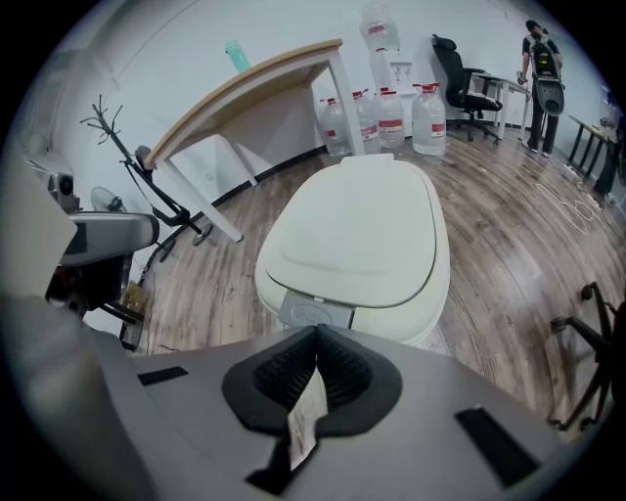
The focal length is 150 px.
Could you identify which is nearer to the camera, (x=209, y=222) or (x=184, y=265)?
(x=184, y=265)

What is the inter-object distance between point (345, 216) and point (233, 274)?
3.077ft

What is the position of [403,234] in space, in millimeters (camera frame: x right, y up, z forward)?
(92, 20, 139)

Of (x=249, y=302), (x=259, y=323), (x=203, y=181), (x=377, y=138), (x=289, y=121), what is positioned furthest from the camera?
(x=203, y=181)

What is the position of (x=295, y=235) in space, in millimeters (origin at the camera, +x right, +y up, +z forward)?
(-23, 23, 190)

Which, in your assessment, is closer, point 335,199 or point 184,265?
point 335,199

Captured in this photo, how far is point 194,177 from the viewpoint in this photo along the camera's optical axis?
1530 mm

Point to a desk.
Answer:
(259,83)

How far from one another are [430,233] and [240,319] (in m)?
0.833

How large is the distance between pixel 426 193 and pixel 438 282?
12.2 centimetres

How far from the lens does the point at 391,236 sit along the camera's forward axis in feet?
0.468

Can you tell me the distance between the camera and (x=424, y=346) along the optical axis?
1.233 ft

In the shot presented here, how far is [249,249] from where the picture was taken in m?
0.989

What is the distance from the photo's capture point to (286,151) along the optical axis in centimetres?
153.5

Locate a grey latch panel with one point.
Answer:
(315, 311)

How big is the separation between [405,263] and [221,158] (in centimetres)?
212.2

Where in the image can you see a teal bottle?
(237, 55)

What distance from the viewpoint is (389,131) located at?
1.058 m

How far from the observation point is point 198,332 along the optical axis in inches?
28.91

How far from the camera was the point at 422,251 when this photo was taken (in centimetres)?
12.2
